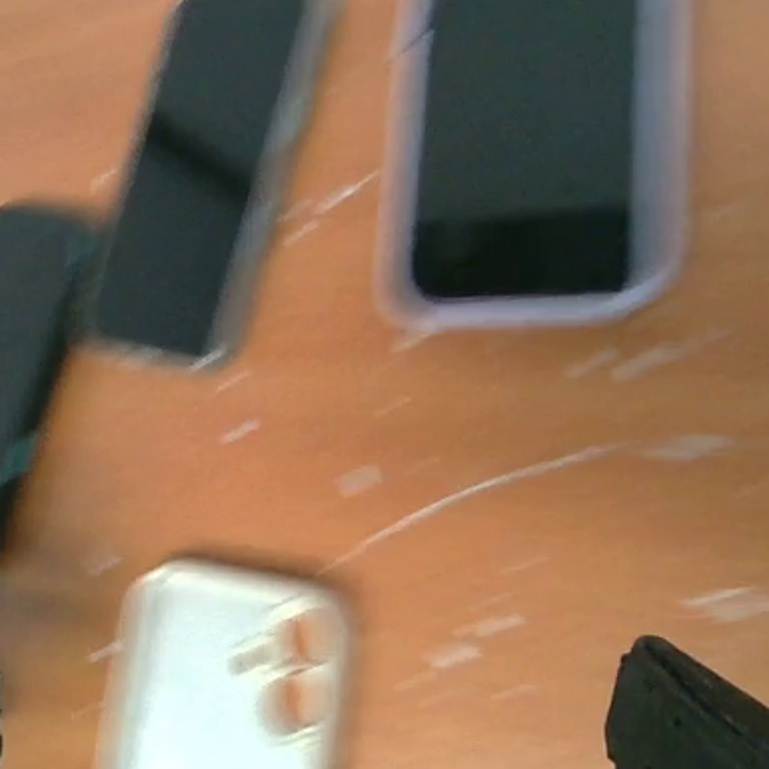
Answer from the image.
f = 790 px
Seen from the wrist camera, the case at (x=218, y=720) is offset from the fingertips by 1.1 inches left.
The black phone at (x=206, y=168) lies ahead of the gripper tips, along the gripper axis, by 8.6 inches.
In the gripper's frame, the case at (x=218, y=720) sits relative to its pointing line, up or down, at 5.0 inches down.
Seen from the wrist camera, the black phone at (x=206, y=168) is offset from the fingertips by 1.5 inches left.
